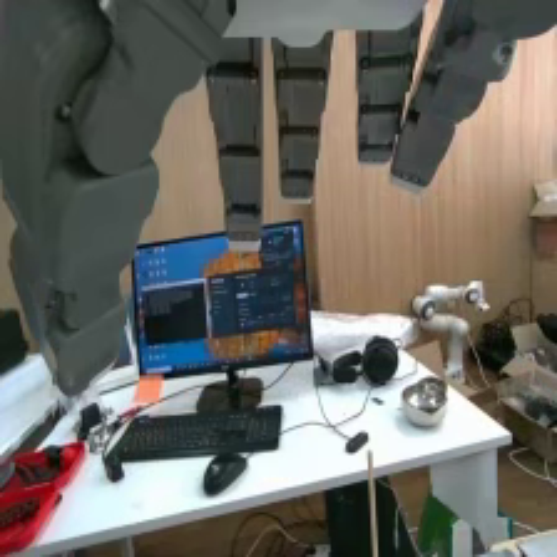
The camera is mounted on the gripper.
The width across the shiny metal bowl seen at (423, 404) works out to 0.098 m.
The object referred to as the monitor seen at (202, 307) is roughly 0.528 m long.
